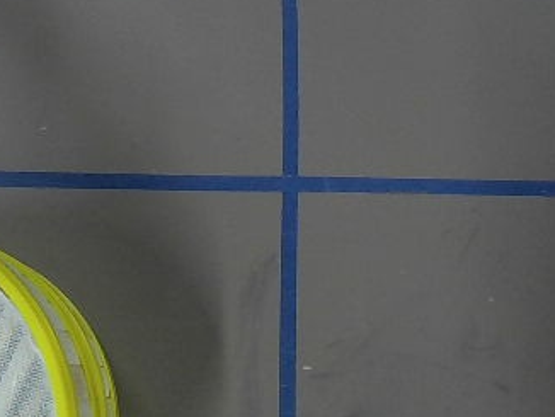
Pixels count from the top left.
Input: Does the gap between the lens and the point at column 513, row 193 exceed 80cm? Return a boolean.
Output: False
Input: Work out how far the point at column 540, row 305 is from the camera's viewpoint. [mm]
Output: 484mm from the camera.
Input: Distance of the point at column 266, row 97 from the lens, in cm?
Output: 50.4cm.
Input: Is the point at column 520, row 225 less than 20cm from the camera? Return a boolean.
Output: False
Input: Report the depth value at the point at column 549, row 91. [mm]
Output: Maybe 516mm.
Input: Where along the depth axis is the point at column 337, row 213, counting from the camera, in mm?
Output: Approximately 490mm.
